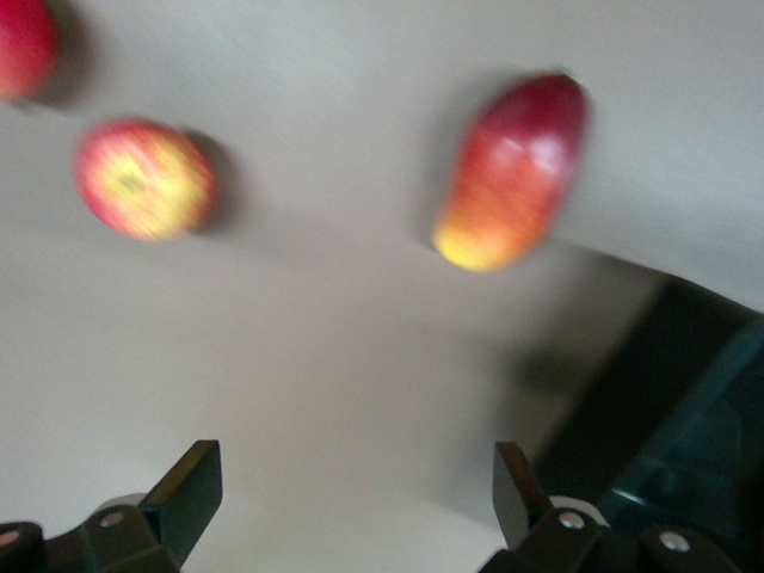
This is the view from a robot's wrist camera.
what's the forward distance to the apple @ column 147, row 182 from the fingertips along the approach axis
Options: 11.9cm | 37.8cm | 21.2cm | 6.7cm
11.9cm

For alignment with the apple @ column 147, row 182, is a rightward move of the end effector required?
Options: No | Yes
No

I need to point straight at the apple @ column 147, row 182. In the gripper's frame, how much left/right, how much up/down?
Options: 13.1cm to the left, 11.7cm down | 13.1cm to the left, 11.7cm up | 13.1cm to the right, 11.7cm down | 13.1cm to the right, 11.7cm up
13.1cm to the left, 11.7cm up

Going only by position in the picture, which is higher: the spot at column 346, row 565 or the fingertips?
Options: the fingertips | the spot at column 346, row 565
the fingertips

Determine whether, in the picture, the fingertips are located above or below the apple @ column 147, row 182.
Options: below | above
below

